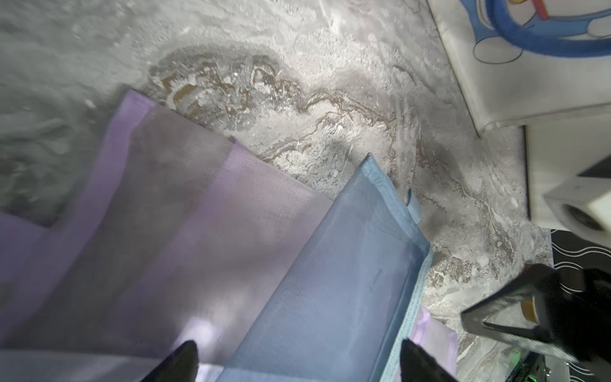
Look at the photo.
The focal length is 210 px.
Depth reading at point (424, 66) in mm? 208 mm.
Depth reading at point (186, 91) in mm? 110 mm.
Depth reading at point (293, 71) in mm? 140 mm.
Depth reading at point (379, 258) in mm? 190 mm.
